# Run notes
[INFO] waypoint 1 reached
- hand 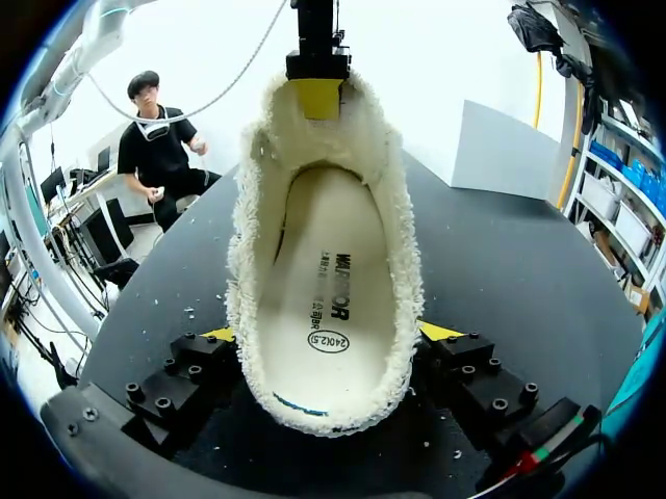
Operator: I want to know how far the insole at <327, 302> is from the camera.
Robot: 11 centimetres
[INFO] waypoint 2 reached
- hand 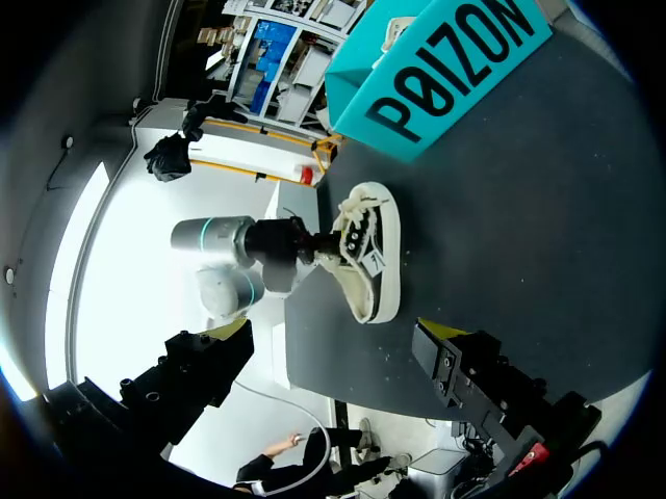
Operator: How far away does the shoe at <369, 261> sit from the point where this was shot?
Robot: 32 centimetres
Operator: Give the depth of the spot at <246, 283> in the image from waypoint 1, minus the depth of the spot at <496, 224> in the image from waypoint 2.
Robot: -13 centimetres
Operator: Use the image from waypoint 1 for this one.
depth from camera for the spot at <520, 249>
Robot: 18 centimetres
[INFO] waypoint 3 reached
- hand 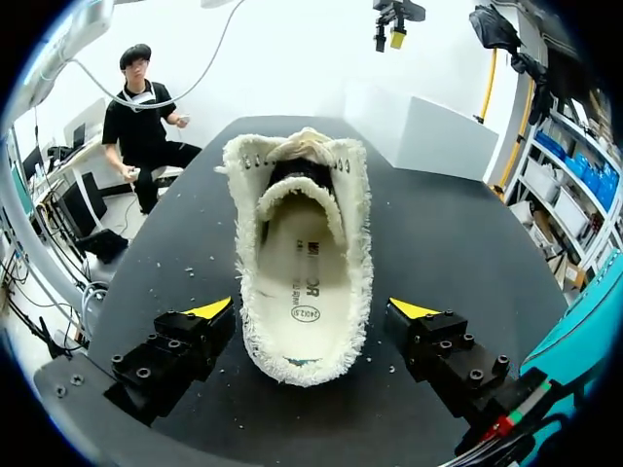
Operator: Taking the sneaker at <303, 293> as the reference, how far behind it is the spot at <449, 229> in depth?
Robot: 10 centimetres
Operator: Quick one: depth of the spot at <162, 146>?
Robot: 95 centimetres
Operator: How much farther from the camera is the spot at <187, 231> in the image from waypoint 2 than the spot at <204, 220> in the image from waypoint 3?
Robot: 15 centimetres
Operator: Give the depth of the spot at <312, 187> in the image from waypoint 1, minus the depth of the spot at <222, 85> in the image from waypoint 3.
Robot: -97 centimetres
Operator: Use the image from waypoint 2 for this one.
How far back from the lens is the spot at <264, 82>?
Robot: 169 centimetres
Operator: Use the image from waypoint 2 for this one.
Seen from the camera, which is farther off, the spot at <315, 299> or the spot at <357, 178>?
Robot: the spot at <315, 299>
